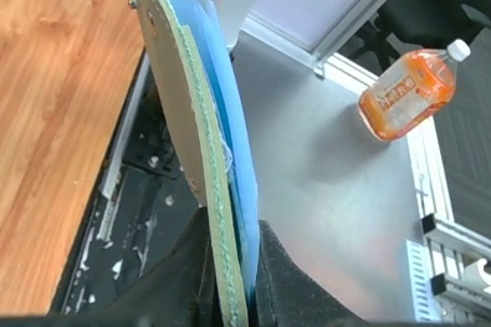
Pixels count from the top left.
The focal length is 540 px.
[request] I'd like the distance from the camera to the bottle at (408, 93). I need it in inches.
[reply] The bottle at (408, 93) lies at roughly 34.1 in from the camera.
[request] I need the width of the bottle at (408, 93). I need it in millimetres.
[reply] For the bottle at (408, 93), the width is 102 mm.
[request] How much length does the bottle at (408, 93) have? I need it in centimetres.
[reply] Judging from the image, the bottle at (408, 93) is about 20.3 cm long.
